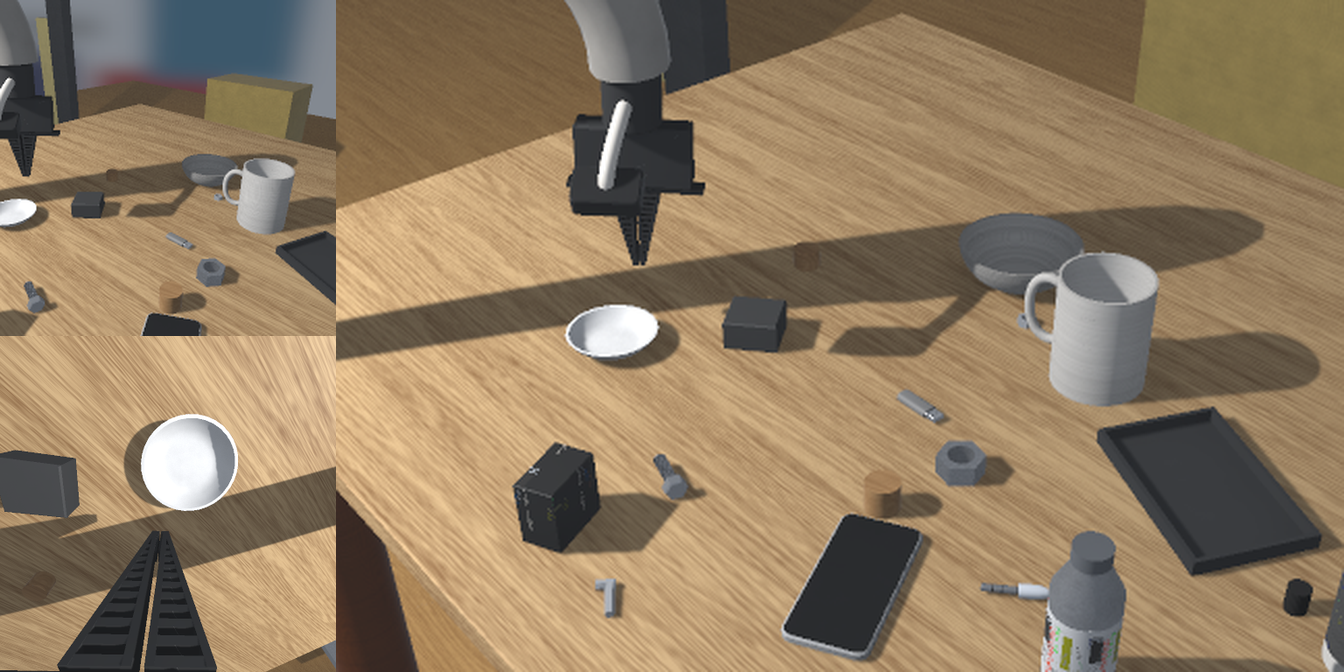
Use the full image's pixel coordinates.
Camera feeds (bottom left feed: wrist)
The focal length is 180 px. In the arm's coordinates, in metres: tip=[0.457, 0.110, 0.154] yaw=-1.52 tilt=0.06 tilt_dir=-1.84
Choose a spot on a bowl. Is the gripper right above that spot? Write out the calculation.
Bowl: pixel (189, 462)
Where the gripper would land: (162, 497)
Offset right in the picture ≈ 0.027 m
Offset up in the picture ≈ 0.041 m
Picture right, in the arm's axes = (cos(yaw), sin(yaw)) = (cos(-1.52), sin(-1.52)) = (0.051, -0.999)
Picture up, in the arm's axes = (-sin(yaw), cos(yaw)) = (0.999, 0.051)
Move = offset right · picture right + offset up · picture up = 0.027 · (0.051, -0.999) + 0.041 · (0.999, 0.051) = (0.042, -0.025) m
Target = tip + move = (0.457, 0.110) + (0.042, -0.025) = (0.499, 0.085) m
Distance to move = √(0.042² + (-0.025)²) = 0.049 m
Lined up (within 0.02 m)? 0.049 ≥ 0.02, so no
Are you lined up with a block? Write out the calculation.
Block: pixel (36, 483)
Where the gripper would land: (162, 497)
Offset right in the picture ≈ -0.109 m
Offset up in the picture ≈ 0.025 m
Picture right, in the arm's axes = (cos(yaw), sin(yaw)) = (cos(-1.52), sin(-1.52)) = (0.051, -0.999)
Picture up, in the arm's axes = (-sin(yaw), cos(yaw)) = (0.999, 0.051)
Move = offset right · picture right + offset up · picture up = -0.109 · (0.051, -0.999) + 0.025 · (0.999, 0.051) = (0.019, 0.110) m
Target = tip + move = (0.457, 0.110) + (0.019, 0.110) = (0.476, 0.220) m
Distance to move = √(0.019² + 0.110²) = 0.112 m
Lined up (within 0.02 m)? 0.112 ≥ 0.02, so no
